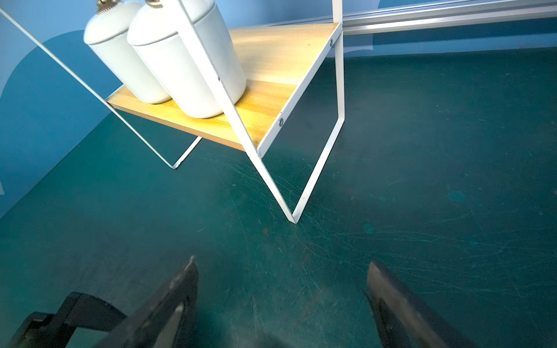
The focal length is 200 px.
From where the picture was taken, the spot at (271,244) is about 279 millimeters away.
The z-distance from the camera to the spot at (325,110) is 401 millimeters.
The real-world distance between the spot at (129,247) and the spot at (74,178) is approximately 321 millimeters.
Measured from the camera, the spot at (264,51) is 249 millimeters away.
